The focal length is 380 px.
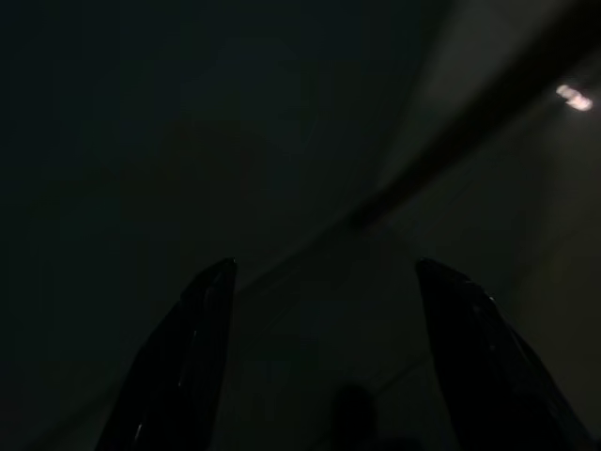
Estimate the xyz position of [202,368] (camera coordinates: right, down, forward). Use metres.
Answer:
(-0.021, 0.030, 0.079)

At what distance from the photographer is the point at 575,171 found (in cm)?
78.6

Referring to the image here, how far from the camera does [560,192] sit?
2.559ft

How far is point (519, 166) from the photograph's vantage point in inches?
30.91

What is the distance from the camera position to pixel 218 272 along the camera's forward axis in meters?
0.099

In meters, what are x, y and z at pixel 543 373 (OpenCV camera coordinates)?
(0.045, 0.027, 0.069)

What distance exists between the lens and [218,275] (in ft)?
0.322

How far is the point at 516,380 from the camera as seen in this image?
0.222 feet

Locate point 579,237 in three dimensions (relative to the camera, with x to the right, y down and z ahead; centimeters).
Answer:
(57.4, 2.3, 76.8)

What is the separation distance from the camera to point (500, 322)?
0.078 m

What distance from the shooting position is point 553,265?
0.757 meters

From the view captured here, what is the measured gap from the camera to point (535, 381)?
6.8 cm
